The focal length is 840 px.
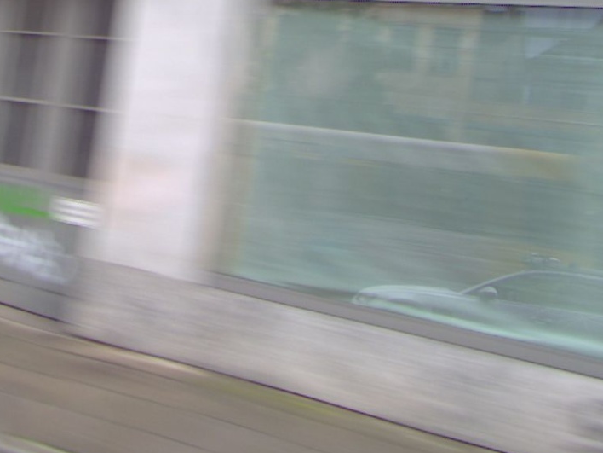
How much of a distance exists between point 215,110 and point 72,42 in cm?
179

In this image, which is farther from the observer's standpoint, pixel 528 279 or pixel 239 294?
pixel 239 294

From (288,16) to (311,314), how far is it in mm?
2047

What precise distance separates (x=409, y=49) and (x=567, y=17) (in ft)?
3.16

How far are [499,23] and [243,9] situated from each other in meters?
1.79

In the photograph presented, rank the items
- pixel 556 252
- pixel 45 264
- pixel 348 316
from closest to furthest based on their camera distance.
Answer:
pixel 556 252, pixel 348 316, pixel 45 264

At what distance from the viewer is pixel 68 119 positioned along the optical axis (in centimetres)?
714

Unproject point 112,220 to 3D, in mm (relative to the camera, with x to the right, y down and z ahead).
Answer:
(-1486, -39, 6510)

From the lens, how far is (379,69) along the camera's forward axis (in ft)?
19.1

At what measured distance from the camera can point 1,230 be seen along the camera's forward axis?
7317 mm

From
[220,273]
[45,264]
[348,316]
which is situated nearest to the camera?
[348,316]

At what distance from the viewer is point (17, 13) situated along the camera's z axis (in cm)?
751

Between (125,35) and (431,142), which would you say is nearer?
(431,142)

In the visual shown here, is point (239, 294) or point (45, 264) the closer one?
point (239, 294)

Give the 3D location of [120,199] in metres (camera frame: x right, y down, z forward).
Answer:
(-1.42, -0.20, 6.50)

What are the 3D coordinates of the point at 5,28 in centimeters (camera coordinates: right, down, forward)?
(-274, -177, 741)

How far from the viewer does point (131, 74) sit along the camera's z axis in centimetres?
651

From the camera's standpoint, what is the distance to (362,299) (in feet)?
19.3

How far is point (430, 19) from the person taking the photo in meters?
5.74

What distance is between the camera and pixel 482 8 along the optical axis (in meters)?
5.59

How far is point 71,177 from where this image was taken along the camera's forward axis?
714 cm

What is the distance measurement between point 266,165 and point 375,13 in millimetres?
1268

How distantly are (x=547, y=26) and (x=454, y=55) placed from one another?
569 mm
